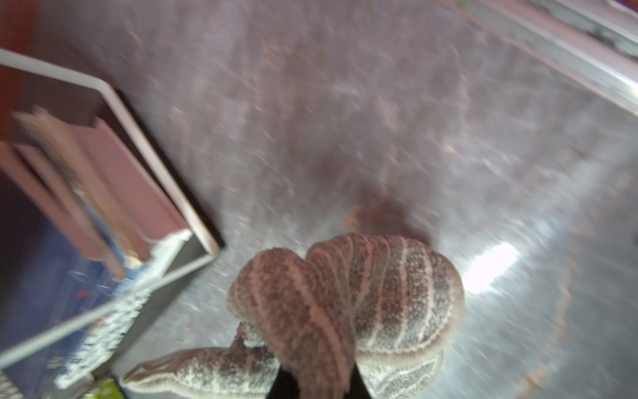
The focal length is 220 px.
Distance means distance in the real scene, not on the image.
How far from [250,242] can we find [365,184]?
4.55 inches

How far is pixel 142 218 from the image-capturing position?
0.187 m

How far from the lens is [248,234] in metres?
0.207

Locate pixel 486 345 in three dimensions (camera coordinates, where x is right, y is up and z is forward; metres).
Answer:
(0.118, -0.097, 0.154)

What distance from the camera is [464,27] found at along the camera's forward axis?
14.0 centimetres

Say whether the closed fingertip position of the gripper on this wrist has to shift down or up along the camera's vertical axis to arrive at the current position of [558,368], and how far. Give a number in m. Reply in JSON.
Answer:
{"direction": "down", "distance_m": 0.052}

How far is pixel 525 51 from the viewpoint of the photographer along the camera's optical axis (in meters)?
0.132

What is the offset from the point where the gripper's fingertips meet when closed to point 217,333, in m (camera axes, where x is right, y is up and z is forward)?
(-0.102, -0.083, 0.136)

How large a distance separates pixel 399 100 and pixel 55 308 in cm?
29.2

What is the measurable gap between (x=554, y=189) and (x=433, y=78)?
0.096 meters

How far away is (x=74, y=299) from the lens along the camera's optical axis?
0.552 feet

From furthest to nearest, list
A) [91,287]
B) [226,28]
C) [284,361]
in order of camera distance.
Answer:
[226,28], [91,287], [284,361]

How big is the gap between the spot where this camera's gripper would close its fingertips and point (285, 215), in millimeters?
107

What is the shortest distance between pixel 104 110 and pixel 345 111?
25.6cm

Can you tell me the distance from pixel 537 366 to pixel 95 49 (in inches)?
18.73

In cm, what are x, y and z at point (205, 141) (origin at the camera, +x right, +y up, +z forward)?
(-10.3, 4.7, 21.2)

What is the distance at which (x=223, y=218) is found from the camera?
0.215 meters

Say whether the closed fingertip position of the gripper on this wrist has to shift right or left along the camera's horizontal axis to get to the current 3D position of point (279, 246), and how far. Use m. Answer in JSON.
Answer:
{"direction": "left", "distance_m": 0.032}

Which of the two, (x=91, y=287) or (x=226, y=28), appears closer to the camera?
(x=91, y=287)

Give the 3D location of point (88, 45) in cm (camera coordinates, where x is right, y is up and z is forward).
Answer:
(-25.4, 15.6, 25.0)

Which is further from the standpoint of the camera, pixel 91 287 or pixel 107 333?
pixel 107 333

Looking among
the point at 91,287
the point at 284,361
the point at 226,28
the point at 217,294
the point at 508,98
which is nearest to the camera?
the point at 284,361

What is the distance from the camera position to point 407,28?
15.0cm

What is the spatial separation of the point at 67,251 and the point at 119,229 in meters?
0.043

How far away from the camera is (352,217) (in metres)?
0.175

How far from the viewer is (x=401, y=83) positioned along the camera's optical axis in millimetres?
155

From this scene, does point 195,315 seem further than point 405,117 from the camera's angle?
Yes
